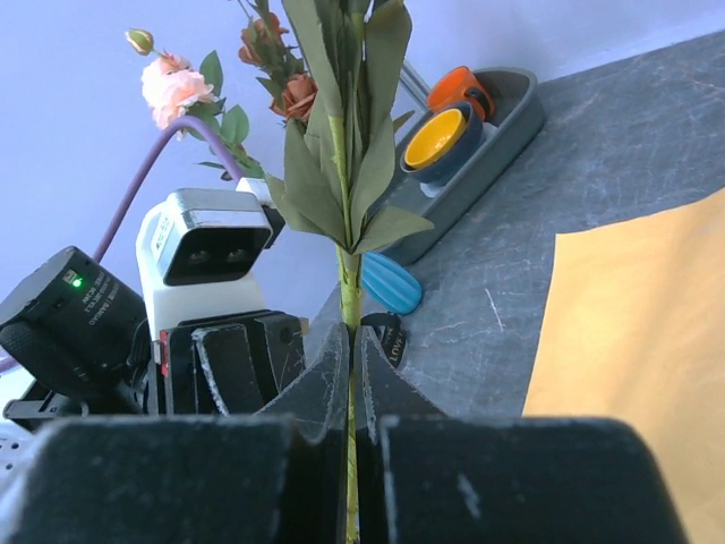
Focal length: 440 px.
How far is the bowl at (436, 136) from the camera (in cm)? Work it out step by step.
True span ≈ 11.3 cm
Edges: (407, 165), (461, 111)
Apparent span = √((461 - 407)² + (165 - 111)²) = 76 px
Depth = focal length × true span / apparent span = 440 × 11.3 / 76 = 65.4 cm
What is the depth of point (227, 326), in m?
0.194
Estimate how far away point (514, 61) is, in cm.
72.6
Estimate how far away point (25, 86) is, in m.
0.618
